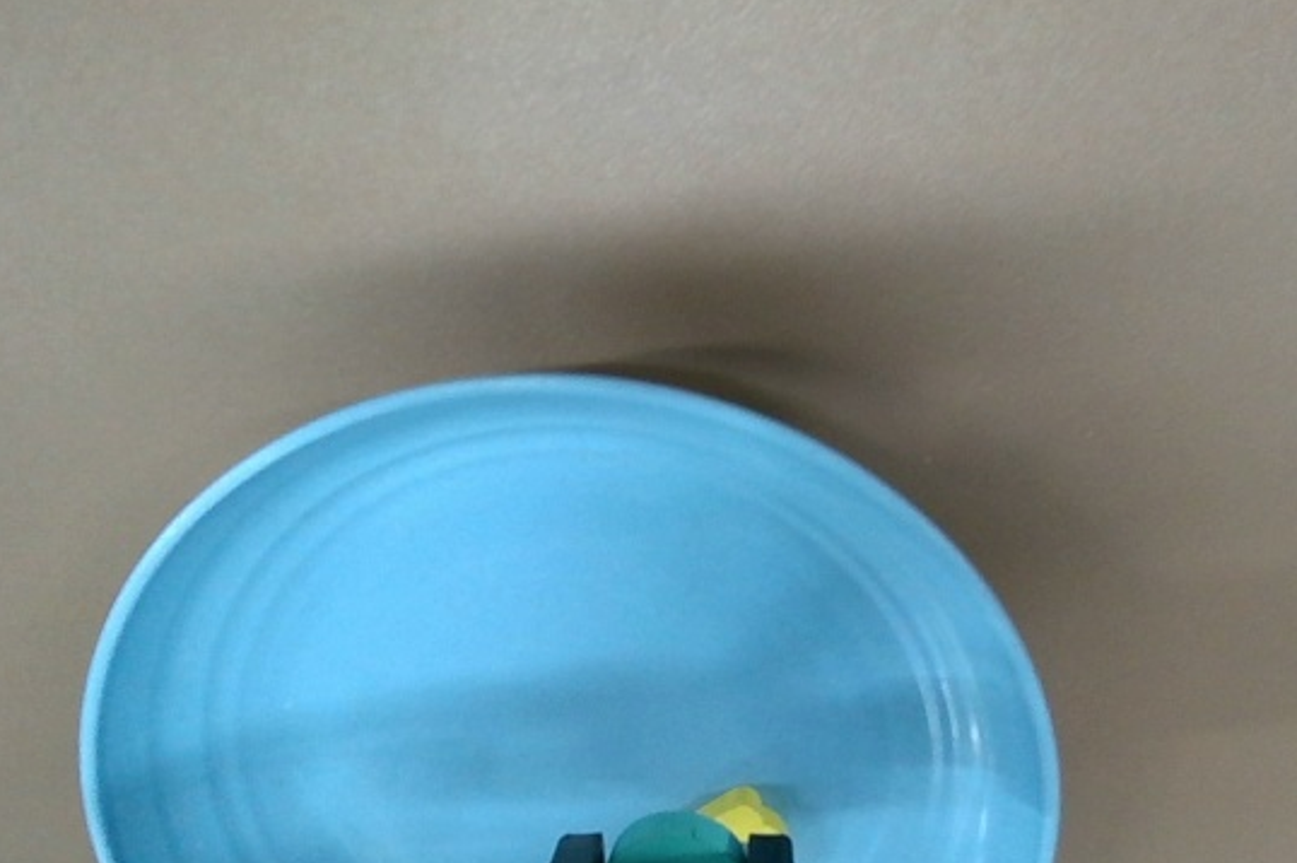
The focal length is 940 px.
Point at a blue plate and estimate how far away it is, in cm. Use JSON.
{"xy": [478, 620], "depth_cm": 19.4}
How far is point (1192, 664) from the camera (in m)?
0.21
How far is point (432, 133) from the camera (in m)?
0.17
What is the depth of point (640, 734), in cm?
20.4
